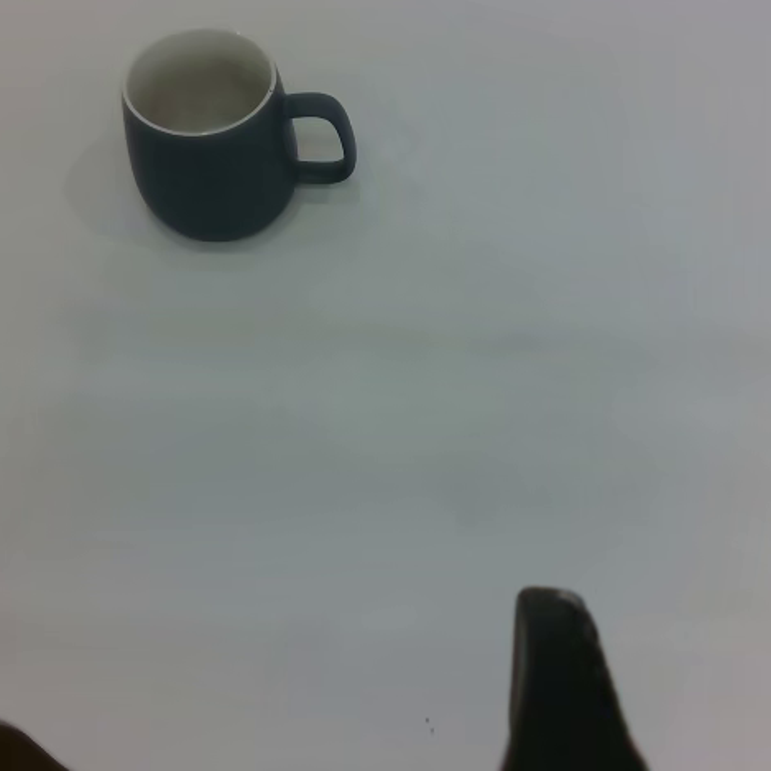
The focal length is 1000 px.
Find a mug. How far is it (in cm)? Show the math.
Pixel: (207, 109)
Endpoints: (173, 35), (279, 214)
Apparent span = sqrt((279 - 173)**2 + (214 - 35)**2) = 208 px
Real span ~ 11.2 cm
Distance from the camera = focal length * real span / apparent span = 1000 * 11.2 / 208 = 53.8 cm
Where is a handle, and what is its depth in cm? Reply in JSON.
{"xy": [311, 104], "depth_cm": 54.4}
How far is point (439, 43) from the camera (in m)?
0.656
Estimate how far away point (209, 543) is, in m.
0.491
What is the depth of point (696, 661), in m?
0.457
